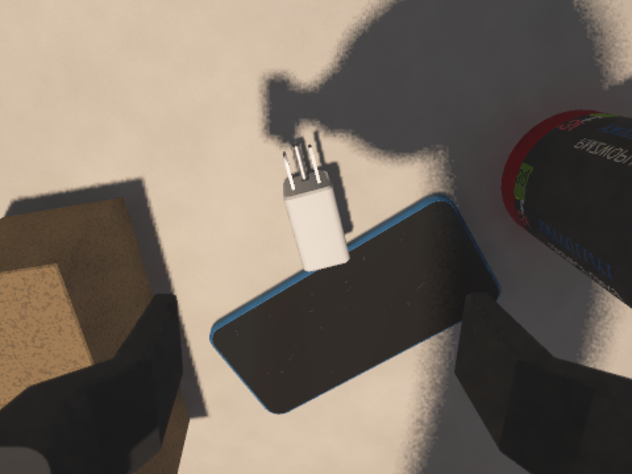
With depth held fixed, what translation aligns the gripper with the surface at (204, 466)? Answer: 58 mm to the left, 208 mm down
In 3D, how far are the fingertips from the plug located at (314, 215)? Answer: 127 mm
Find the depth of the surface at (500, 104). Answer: 244 mm
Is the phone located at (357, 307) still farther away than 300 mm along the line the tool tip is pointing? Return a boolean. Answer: false
